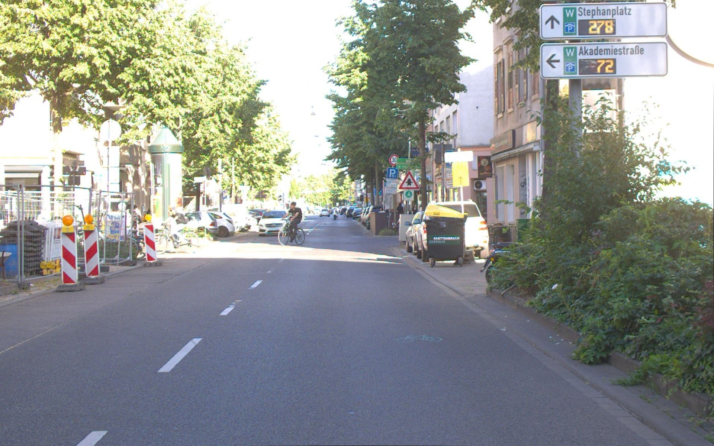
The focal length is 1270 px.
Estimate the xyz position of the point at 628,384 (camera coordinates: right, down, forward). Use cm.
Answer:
(234, 141, 1089)

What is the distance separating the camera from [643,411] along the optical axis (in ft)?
31.4

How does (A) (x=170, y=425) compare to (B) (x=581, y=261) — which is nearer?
(A) (x=170, y=425)

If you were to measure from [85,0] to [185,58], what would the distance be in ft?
13.7

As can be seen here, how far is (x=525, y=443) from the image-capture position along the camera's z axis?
27.3 ft

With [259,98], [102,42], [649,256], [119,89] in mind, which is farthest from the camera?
[259,98]

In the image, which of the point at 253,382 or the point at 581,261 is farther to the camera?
the point at 581,261

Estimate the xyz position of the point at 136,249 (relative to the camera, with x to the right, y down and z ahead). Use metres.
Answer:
(-6.21, 0.89, 36.29)

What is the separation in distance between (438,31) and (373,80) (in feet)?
10.5

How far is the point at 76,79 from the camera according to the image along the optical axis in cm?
3524

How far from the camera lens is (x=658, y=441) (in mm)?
8492

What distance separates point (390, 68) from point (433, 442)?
37.1m

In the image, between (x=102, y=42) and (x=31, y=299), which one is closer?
(x=31, y=299)

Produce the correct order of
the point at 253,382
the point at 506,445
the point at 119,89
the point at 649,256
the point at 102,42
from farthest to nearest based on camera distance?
the point at 119,89, the point at 102,42, the point at 649,256, the point at 253,382, the point at 506,445

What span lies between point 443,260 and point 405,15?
1449cm

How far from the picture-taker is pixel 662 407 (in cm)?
981

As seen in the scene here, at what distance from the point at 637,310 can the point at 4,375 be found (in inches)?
231

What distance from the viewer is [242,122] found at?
60614 millimetres

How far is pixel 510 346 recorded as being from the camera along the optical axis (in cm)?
1411

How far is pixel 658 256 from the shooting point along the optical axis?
12.3 m

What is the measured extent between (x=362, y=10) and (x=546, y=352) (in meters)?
33.0

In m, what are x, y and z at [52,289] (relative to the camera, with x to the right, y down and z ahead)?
(-5.85, 1.37, 24.70)

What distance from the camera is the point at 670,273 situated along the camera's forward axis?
11720mm
